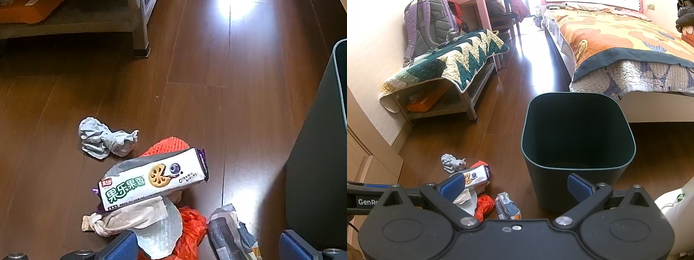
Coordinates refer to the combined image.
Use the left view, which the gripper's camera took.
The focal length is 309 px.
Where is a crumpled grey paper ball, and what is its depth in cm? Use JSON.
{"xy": [103, 142], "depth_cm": 53.6}
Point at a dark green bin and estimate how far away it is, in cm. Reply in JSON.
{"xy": [330, 177], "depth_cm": 32.6}
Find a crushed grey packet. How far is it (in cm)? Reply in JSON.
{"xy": [234, 246], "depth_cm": 45.5}
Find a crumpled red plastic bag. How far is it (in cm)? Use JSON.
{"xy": [177, 250], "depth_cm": 42.6}
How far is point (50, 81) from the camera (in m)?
0.63
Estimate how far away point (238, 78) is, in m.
0.67
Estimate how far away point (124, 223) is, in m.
0.44
